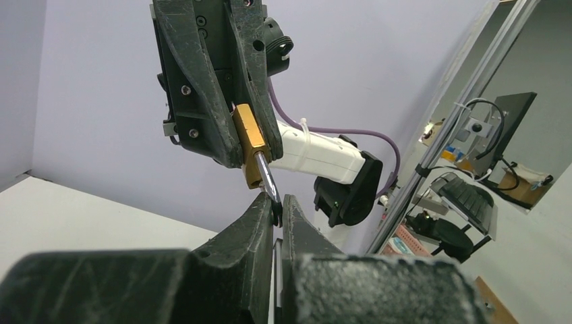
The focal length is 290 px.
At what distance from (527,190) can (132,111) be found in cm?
291.4

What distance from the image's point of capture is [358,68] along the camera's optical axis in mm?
783

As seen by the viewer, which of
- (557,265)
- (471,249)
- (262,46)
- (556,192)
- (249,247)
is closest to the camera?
(249,247)

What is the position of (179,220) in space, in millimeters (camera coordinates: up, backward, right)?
(-170, -901, -340)

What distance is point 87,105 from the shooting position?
2.492 feet

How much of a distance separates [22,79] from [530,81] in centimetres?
350.8

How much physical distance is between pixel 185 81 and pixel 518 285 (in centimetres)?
282.0

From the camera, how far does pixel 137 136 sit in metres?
0.796

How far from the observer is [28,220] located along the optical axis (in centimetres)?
65.4

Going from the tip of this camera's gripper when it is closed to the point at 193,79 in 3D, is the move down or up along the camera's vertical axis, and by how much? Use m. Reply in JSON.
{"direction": "up", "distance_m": 0.065}

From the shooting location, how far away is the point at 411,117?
33.39 inches

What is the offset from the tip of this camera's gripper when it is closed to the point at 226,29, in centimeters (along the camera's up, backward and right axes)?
(10.8, -4.6, -3.8)

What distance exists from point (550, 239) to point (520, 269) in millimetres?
302

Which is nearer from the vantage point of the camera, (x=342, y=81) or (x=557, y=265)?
(x=342, y=81)

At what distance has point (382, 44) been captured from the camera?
763 millimetres

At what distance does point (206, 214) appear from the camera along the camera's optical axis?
900 mm

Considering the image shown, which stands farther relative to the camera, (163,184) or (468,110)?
(163,184)

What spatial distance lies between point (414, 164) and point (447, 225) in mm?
1126

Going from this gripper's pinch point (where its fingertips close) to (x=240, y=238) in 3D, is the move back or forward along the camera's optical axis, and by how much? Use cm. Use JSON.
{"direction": "back", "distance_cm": 6.3}

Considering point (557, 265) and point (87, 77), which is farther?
point (557, 265)

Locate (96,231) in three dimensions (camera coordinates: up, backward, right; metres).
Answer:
(-0.159, -0.701, -0.469)

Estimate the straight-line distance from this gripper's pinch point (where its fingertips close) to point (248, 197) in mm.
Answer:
749

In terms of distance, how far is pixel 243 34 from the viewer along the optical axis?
18.4 centimetres

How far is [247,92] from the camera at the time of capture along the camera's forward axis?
0.554 ft

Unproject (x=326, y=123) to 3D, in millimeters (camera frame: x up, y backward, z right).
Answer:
(118, -837, 105)

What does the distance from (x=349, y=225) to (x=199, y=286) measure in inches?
18.40

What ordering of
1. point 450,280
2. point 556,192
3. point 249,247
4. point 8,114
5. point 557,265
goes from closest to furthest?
point 450,280 → point 249,247 → point 8,114 → point 557,265 → point 556,192
